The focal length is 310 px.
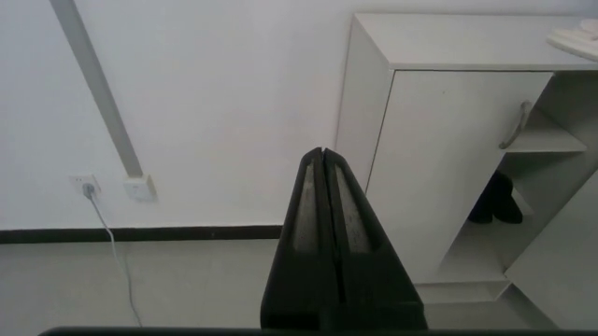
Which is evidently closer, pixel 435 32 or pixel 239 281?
pixel 435 32

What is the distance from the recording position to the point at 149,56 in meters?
0.582

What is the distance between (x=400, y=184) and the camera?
506mm

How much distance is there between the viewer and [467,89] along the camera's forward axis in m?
0.399

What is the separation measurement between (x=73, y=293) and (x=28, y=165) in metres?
0.353

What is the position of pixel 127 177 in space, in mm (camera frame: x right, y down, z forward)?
(-417, 13, 741)

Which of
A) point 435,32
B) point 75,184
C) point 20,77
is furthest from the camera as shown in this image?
point 75,184

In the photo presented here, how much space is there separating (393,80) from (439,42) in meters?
0.118

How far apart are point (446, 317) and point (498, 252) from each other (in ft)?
0.753

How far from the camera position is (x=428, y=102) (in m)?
0.406

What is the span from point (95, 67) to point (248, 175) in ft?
1.295

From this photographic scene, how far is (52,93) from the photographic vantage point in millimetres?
612

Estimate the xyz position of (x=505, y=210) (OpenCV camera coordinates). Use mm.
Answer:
(452, 82, 641)

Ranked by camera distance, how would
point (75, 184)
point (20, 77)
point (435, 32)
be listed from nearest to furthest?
point (435, 32)
point (20, 77)
point (75, 184)

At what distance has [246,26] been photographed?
565mm

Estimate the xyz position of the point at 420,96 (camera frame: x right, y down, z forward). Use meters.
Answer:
(0.166, -0.101, 0.399)

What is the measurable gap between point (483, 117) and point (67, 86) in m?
0.761

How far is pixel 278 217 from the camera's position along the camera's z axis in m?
0.880

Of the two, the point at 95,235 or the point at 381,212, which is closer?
the point at 381,212

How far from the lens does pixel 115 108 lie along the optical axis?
63.9 cm

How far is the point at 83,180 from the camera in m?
0.748

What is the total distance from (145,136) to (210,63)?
23.9cm
